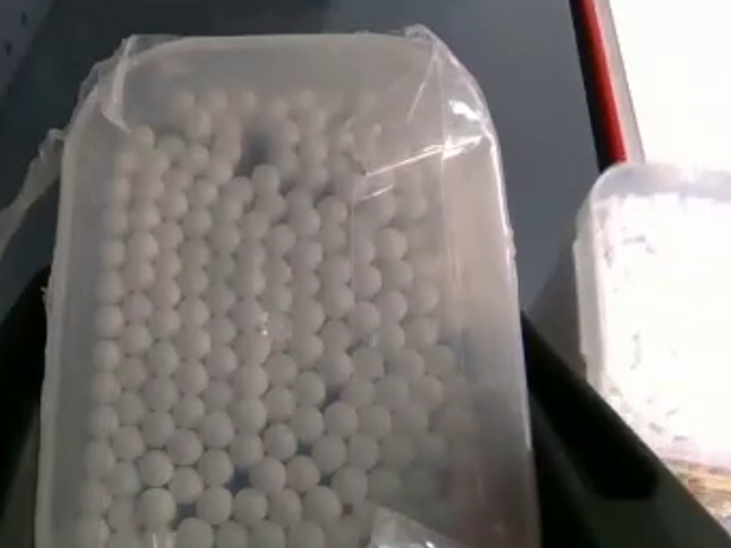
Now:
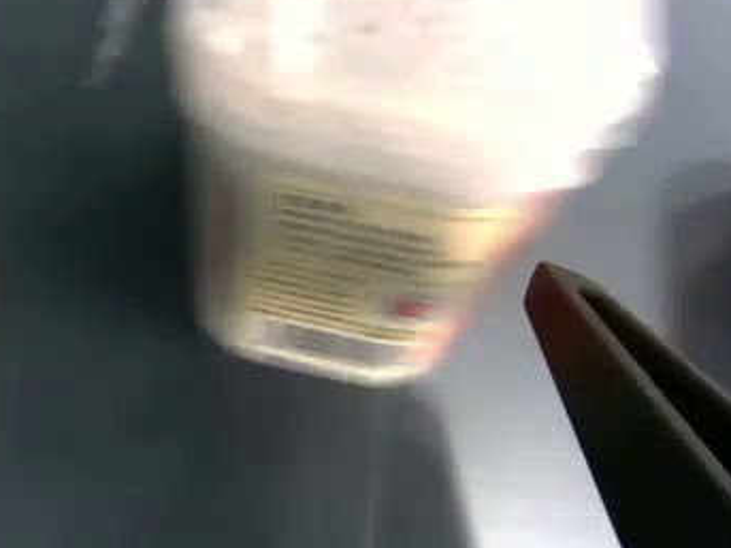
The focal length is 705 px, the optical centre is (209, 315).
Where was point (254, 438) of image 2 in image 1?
out of view
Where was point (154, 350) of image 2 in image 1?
hidden
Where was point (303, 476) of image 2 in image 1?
out of view
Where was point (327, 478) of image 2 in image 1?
out of view
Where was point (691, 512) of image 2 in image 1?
on the gripper
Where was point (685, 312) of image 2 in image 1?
hidden
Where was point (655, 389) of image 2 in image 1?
on the gripper
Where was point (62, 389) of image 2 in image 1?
hidden
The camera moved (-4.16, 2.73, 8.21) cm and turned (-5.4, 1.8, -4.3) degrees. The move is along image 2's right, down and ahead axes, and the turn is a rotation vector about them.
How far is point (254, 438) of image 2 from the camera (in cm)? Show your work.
Same point in image 1: out of view, so can't triangulate
Depth by eye ~ 16.0 cm
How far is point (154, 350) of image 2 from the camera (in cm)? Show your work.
Same point in image 1: hidden, so can't triangulate
Depth by eye ~ 17.1 cm
